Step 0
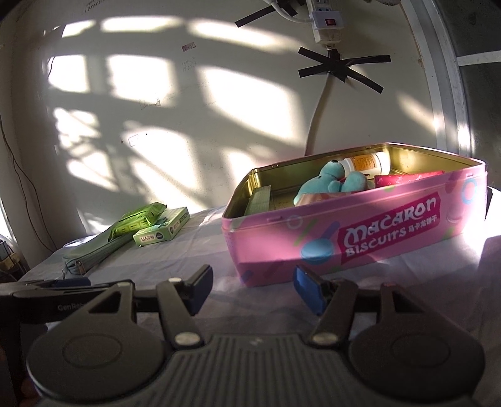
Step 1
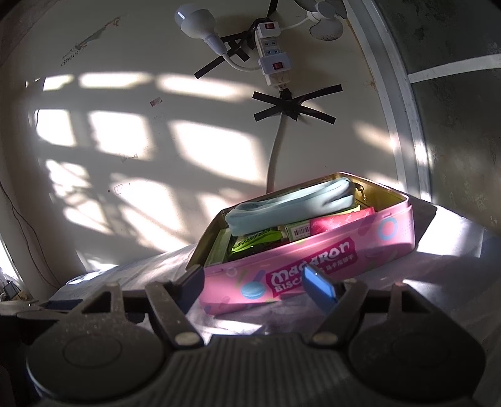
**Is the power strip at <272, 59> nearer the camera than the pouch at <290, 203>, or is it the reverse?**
The pouch.

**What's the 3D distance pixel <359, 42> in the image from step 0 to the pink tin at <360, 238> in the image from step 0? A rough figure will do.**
About 48 cm.

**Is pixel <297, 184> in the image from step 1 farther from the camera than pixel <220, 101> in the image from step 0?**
Yep.

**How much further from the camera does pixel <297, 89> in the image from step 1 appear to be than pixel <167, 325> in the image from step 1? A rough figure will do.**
About 44 cm.

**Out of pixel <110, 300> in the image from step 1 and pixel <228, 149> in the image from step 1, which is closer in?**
Pixel <110, 300> in the image from step 1.

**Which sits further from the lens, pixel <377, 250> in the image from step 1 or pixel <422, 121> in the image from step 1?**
Pixel <422, 121> in the image from step 1.

